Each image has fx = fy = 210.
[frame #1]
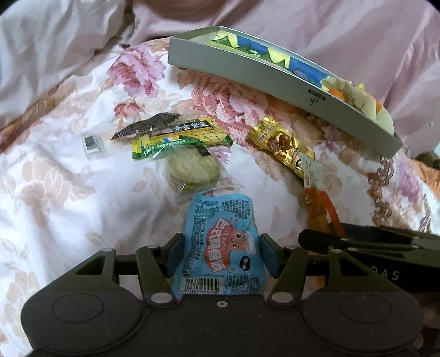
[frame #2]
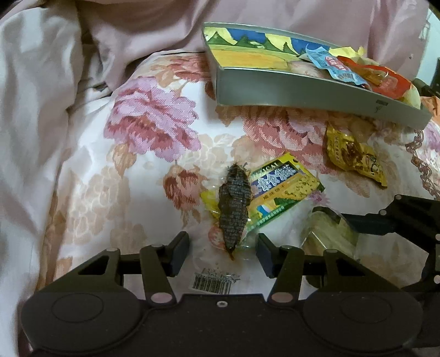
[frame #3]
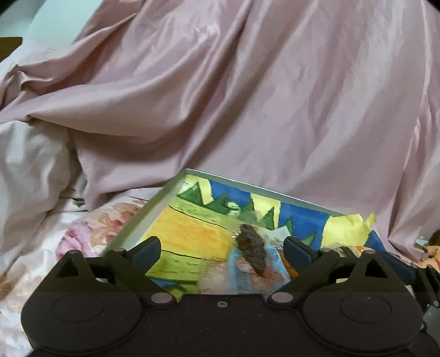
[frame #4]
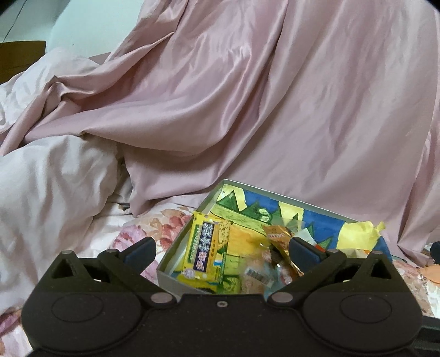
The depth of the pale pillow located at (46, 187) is 0.190 m.
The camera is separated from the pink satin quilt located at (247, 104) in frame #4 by 0.360 m.
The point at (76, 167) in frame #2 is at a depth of 0.176 m.
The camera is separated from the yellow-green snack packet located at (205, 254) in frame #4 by 0.243 m.
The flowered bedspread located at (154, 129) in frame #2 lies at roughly 0.189 m from the camera.
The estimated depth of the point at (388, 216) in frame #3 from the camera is 0.454 m.
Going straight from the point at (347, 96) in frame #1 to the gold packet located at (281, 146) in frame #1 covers 0.142 m.
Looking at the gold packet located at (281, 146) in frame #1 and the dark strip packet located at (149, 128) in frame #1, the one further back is the gold packet.
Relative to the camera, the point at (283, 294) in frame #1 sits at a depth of 0.060 m.
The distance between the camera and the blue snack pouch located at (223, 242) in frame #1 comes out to 0.135 m.
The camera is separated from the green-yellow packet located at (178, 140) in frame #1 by 0.200 m.
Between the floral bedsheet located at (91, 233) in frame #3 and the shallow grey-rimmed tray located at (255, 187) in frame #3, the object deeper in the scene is the shallow grey-rimmed tray.
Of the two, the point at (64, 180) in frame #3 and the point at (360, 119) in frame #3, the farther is the point at (360, 119) in frame #3.
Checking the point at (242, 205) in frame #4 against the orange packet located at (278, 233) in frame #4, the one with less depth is the orange packet located at (278, 233) in frame #4.
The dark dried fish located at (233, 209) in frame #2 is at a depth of 0.159 m.
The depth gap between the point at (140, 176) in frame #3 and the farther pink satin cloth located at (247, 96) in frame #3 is 0.071 m.
